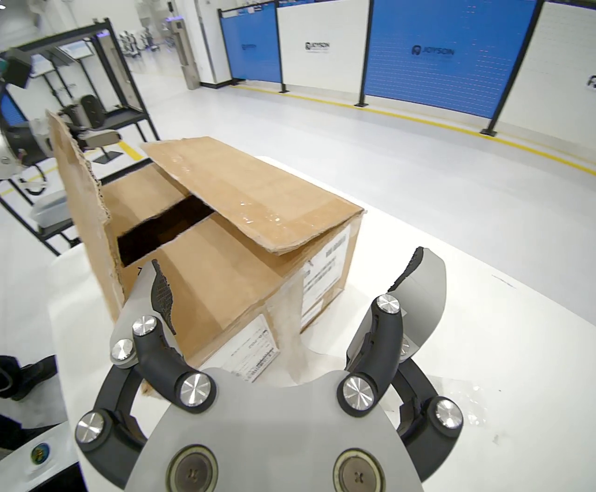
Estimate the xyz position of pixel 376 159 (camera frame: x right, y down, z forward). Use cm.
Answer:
(80.2, -70.9, 189.8)

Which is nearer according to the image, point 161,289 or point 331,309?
point 161,289

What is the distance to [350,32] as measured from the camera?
8.073 ft

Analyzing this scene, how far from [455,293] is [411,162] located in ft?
6.07

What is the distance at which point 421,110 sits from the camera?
240.7 cm

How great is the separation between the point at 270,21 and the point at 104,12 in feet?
10.03

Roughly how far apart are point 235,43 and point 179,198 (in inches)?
197.60

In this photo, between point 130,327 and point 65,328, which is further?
point 65,328

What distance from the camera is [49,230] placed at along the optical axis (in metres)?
1.03

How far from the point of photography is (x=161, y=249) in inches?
8.86

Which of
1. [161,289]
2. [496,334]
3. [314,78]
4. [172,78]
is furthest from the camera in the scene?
[172,78]

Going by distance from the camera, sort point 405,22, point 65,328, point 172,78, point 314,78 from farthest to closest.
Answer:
point 172,78
point 314,78
point 405,22
point 65,328

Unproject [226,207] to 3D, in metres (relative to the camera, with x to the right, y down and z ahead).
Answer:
(-0.056, -0.032, 0.218)

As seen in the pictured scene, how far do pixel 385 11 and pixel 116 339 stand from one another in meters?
3.36

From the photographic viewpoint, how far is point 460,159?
1.79m

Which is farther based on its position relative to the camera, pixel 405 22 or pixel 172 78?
pixel 172 78

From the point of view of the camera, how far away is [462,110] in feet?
6.94

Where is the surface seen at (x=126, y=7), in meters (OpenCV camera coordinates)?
(-2.842, -4.293, 3.643)

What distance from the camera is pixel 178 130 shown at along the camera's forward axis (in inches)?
111.61

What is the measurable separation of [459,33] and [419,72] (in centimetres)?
47.7

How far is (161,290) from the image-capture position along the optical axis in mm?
104

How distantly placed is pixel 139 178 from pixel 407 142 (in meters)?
2.38

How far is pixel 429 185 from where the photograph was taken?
1596 millimetres
